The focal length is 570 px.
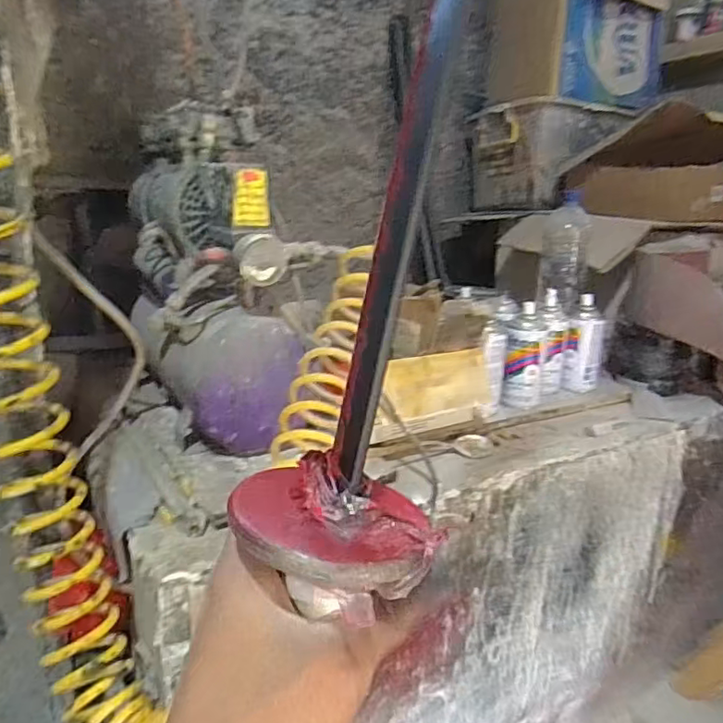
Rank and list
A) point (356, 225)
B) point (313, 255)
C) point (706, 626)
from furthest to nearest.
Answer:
point (356, 225) > point (706, 626) > point (313, 255)

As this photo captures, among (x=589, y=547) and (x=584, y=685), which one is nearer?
(x=589, y=547)

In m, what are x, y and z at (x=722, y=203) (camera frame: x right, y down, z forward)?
(0.701, -0.306, 1.130)

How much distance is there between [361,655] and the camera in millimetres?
190

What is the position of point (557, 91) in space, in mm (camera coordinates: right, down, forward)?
(436, -601, 1290)

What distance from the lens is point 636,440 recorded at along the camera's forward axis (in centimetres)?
81.3

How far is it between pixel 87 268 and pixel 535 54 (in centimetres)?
108.0

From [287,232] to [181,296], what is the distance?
714 millimetres

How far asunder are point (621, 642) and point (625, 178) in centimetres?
89.4

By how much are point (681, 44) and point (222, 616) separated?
5.335ft

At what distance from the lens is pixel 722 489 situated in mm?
1009

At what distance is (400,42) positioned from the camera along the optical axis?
4.472 feet

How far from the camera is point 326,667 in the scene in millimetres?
184

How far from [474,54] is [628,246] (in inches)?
29.39

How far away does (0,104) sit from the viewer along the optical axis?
0.495 metres

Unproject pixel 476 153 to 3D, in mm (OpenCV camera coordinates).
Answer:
(292, -530, 1469)

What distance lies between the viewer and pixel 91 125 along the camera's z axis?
3.580ft

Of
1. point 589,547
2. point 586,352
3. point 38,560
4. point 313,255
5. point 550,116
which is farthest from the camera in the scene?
point 550,116

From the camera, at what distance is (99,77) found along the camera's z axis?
1.074 metres

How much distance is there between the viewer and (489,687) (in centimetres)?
79.5

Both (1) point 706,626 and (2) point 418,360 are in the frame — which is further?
(1) point 706,626

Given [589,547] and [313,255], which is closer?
[313,255]
